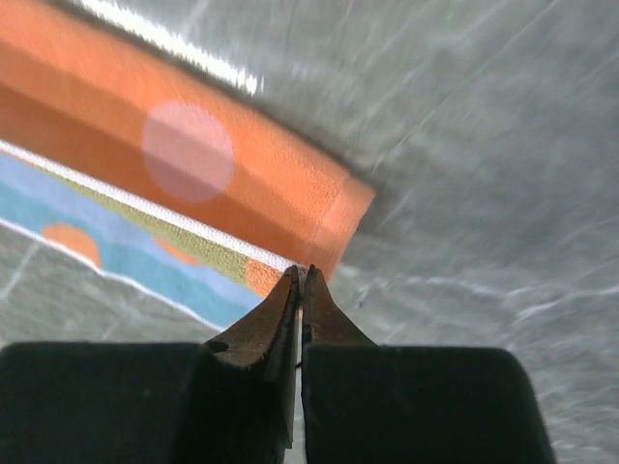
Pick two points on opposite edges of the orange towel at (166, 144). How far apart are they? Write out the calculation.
Actual size ≈ 6.0 cm
Edge pixels: (145, 197), (194, 79)
Size in the image = √((194 - 145)² + (197 - 79)²) = 128 px
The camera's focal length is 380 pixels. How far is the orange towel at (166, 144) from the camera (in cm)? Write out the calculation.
Depth = focal length × actual size / size in the image = 380 × 6.0 / 128 = 17.8 cm
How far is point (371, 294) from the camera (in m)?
0.217
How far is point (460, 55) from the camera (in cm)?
14.4
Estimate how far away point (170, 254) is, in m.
0.227
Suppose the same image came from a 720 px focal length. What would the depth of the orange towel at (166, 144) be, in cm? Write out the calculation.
Depth = focal length × actual size / size in the image = 720 × 6.0 / 128 = 33.8 cm
